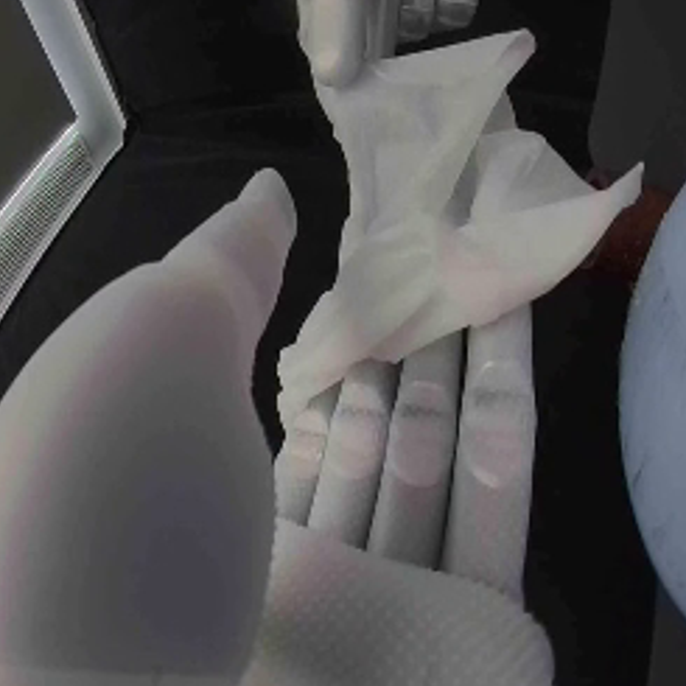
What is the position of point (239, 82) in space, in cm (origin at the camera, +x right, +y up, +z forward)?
(-31.0, 70.8, 113.6)

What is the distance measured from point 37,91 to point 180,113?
21.75 inches

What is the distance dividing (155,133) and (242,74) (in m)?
0.451

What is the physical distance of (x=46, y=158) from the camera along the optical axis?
0.979m

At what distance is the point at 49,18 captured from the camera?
86.4 centimetres

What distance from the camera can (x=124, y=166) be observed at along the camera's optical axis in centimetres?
121.3

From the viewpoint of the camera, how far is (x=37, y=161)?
3.151 feet

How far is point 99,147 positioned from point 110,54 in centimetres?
31.7

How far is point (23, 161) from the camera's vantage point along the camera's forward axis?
0.910m

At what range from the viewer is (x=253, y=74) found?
1.108 m

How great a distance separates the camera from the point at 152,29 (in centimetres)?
103.8

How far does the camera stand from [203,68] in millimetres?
1122

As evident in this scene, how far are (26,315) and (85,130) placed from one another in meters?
0.639

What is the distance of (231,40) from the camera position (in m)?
1.034

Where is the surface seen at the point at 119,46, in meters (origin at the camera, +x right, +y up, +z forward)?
(-0.791, 0.939, 1.108)

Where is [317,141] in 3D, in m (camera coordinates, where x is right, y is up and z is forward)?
(-0.056, 0.477, 1.079)
